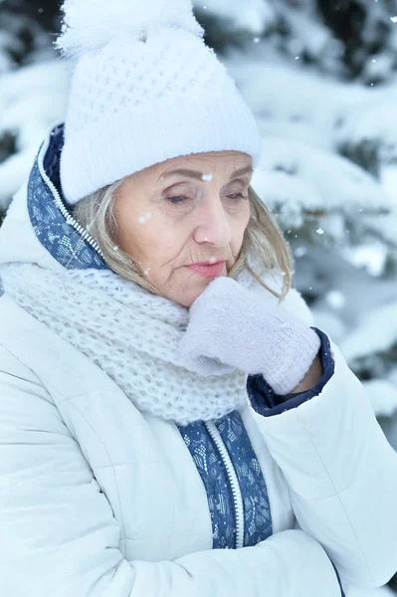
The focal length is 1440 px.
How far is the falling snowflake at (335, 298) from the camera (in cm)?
193.6
